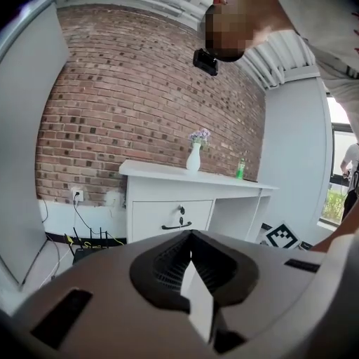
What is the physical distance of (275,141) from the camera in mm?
1295

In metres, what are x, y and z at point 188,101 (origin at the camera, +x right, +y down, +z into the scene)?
(0.074, -0.714, 0.835)

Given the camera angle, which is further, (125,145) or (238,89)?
(238,89)

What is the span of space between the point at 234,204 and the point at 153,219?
77.7 centimetres

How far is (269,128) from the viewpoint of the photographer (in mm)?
1388

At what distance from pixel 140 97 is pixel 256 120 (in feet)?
5.545

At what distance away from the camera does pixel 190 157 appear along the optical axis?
75.8 centimetres

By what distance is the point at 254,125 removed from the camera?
4.256 feet

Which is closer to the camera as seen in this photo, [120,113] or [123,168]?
[123,168]

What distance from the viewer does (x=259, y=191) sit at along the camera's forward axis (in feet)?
2.091

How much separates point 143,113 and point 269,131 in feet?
6.613

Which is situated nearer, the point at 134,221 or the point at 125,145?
the point at 134,221

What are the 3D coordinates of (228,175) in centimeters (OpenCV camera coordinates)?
(62.7, -4.9, 124.7)

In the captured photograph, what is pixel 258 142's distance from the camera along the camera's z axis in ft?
4.653

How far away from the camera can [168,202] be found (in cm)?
32.0

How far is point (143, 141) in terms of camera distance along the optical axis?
770 millimetres

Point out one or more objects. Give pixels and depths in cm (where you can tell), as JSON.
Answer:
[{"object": "desk", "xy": [150, 170]}, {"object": "closed drawer", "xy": [146, 212], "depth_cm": 29.5}, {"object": "dark handle", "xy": [176, 226], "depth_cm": 33.5}]

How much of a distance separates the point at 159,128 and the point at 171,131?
104mm
